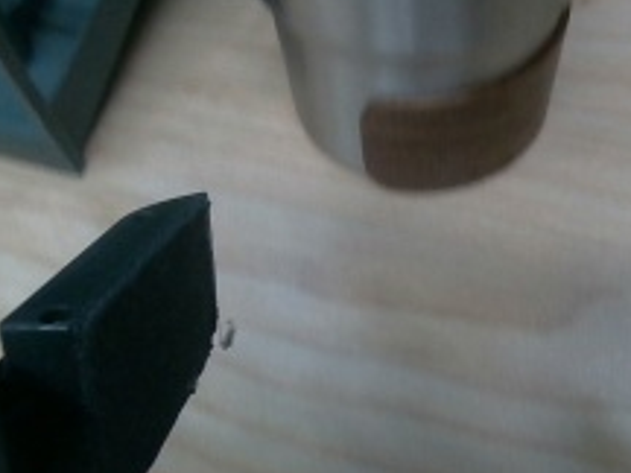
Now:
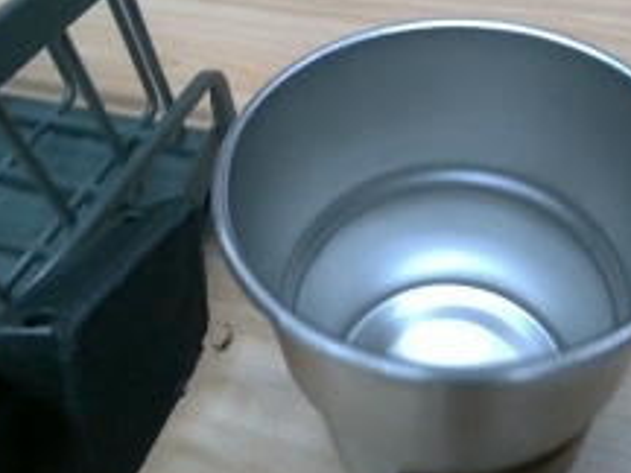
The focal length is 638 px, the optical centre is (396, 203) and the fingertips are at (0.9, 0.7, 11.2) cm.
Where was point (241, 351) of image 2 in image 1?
[214, 60]
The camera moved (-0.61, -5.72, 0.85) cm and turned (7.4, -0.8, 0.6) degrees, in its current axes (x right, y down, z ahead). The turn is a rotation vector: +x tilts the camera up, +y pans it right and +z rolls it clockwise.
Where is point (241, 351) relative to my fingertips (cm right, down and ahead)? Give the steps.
Match in image 1: (214, 60)
Lens distortion: small
With the camera's turn undone = (214, 60) rotated by (-7.4, 0.8, -0.6) degrees = (226, 147)
Disparity in y = 147 - 351 = -204 px
Pixels from centre = 147 - 203 = -56 px
Depth = (focal length * move down - pixels from centre * move ahead) / disparity = (638 * (-5.72) - (-56) * 0.85) / (-204) = (-3649.36 - (-47.6)) / (-204) = -3601.76 / (-204) = 17.7 cm
Right of the camera = (x - centre x) * depth / focal length = (241 - 396) * 17.7 / 638 = -4.3 cm
Down from the camera = (y - centre y) * depth / focal length = (351 - 203) * 17.7 / 638 = 4.1 cm
Offset = (right, down, depth) - fingertips = (-4.3, 4.1, 17.7) - (0.9, 0.7, 11.2) = (-5.2, 3.4, 6.5) cm
Between the fingers? no
